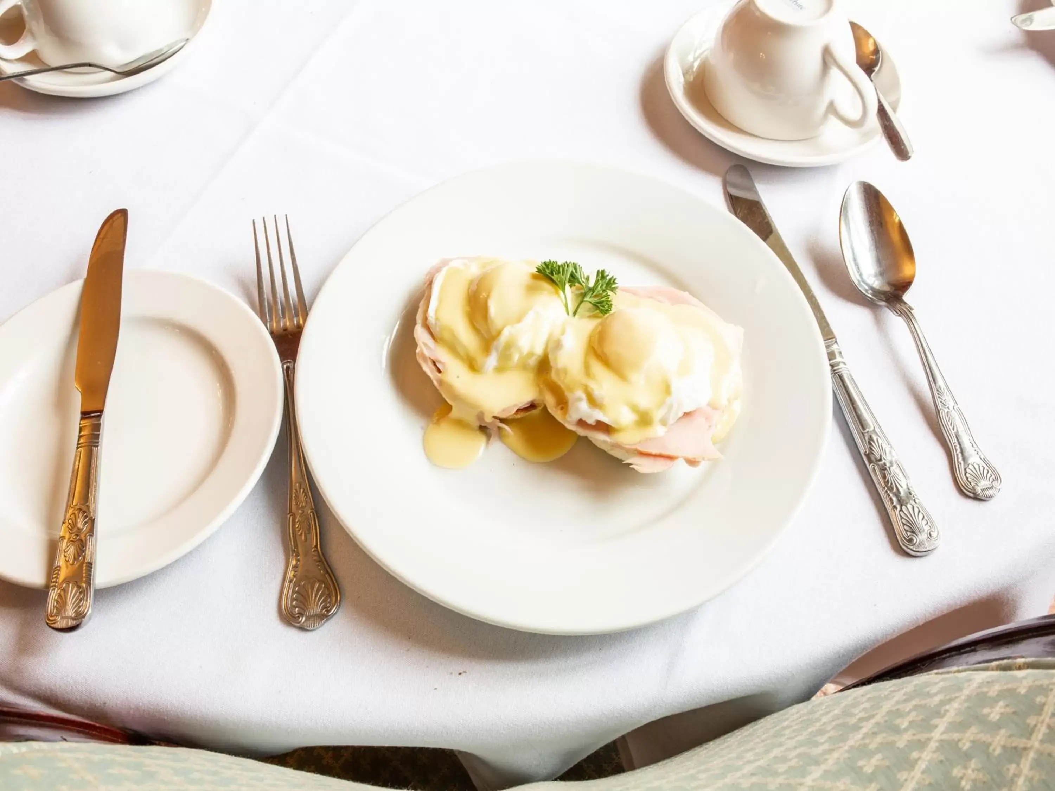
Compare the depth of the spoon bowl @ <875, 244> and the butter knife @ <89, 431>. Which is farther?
The spoon bowl is further away.
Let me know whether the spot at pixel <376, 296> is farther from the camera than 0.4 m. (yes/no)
yes
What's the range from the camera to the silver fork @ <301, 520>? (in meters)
Around 0.437 m.
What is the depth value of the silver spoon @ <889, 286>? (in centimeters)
Approximately 51.0 cm.
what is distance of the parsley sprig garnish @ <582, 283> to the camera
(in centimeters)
45.2 cm or so.
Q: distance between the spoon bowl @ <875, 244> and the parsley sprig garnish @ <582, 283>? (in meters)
Estimated: 0.179 m.
